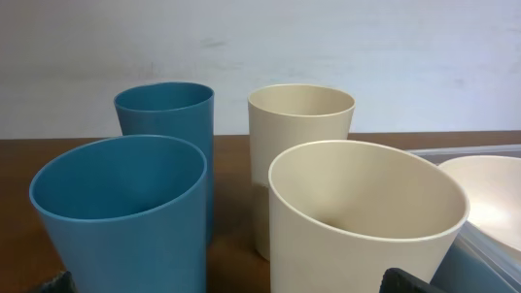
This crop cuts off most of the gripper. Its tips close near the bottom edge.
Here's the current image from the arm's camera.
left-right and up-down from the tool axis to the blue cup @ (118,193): 7 centimetres to the left, 3 centimetres down
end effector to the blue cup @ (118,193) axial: 11 centimetres
